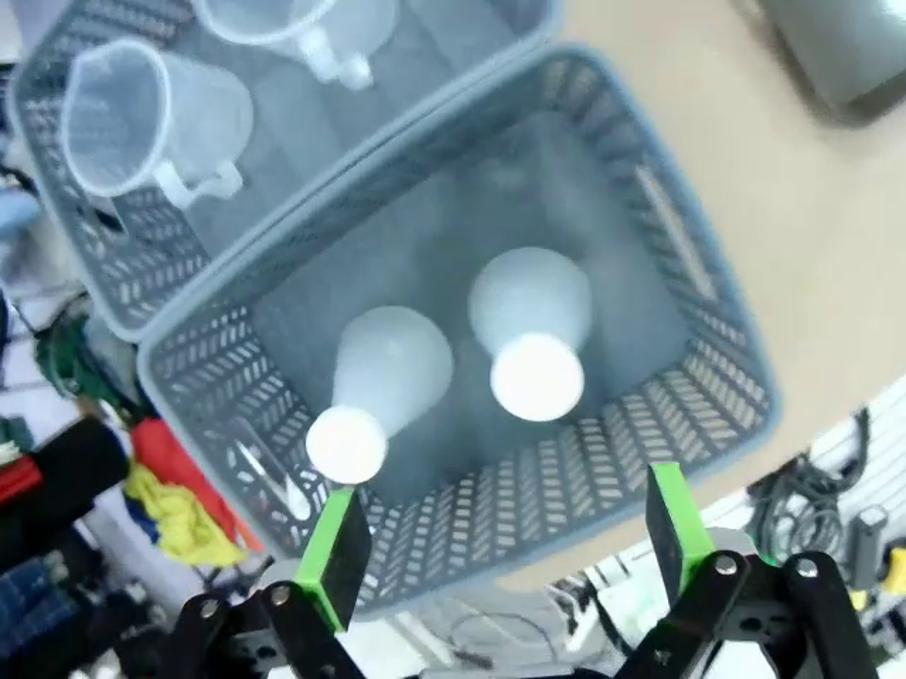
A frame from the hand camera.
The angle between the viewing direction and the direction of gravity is 18°.
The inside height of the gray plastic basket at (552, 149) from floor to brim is 0.122 m.
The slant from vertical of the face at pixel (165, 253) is 2°.
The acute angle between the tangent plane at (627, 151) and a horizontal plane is 87°.
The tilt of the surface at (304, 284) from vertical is 89°.
